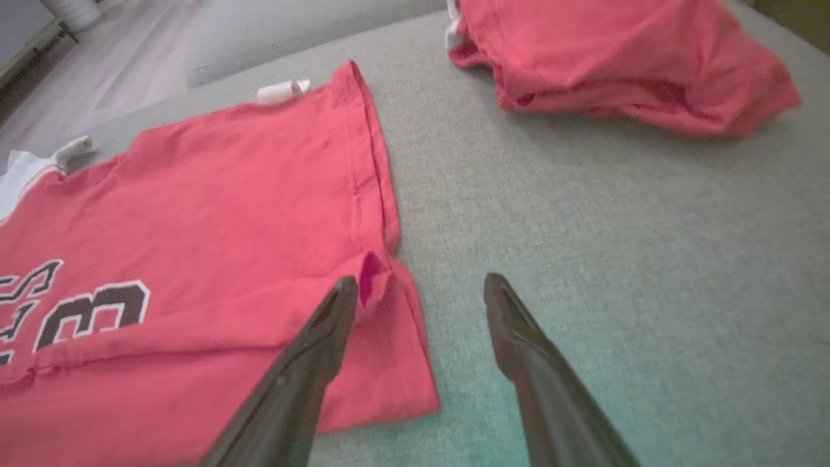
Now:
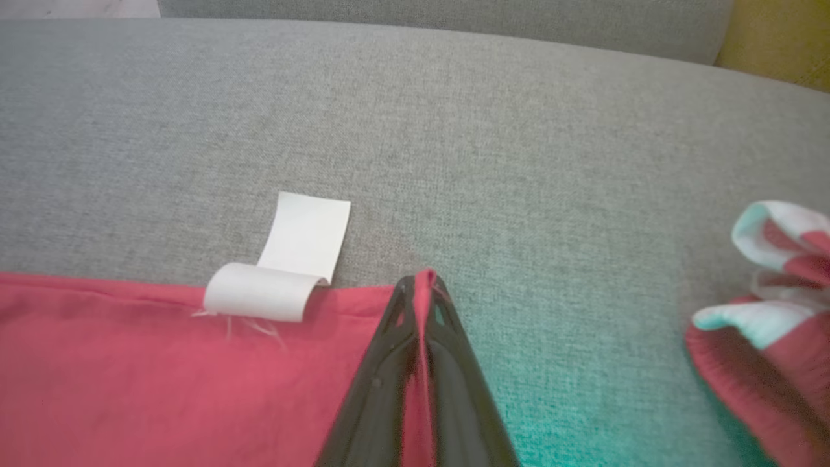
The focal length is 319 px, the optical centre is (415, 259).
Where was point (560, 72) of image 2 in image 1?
[398, 22]
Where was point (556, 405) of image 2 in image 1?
[402, 94]
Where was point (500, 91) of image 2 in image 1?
[370, 36]
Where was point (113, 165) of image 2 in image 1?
[209, 108]
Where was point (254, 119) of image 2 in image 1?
[265, 78]
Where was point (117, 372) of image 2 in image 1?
[231, 136]
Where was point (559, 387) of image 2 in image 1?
[402, 90]
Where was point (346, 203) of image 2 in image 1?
[309, 80]
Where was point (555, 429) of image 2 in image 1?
[403, 99]
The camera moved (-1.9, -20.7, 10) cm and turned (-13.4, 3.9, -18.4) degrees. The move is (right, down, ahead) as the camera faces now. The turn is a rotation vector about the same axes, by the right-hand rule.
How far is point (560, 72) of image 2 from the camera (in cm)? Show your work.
In image 1: (398, 22)
Lens distortion: small
With the camera's turn undone = (398, 22) rotated by (13.4, -3.9, 18.4) degrees = (478, -114)
Shift in y = -114 − 72 = -186 px
Pixels from centre = -114 − 259 = -373 px
Depth = (focal length × move down − pixels from centre × move ahead) ÷ shift = (319 × (-20.7) − (-373) × 10) ÷ (-186) = (-6603.3 − (-3730)) ÷ (-186) = -2873.3 ÷ (-186) = 15.4 cm
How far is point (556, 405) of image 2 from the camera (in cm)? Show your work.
In image 1: (402, 94)
Lens distortion: small
With the camera's turn undone = (402, 94) rotated by (13.4, -3.9, 18.4) degrees = (452, -13)
Shift in y = -13 − 405 = -418 px
Pixels from centre = -13 − 259 = -272 px
Depth = (focal length × move down − pixels from centre × move ahead) ÷ shift = (319 × (-20.7) − (-272) × 10) ÷ (-418) = (-6603.3 − (-2720)) ÷ (-418) = -3883.3 ÷ (-418) = 9.3 cm
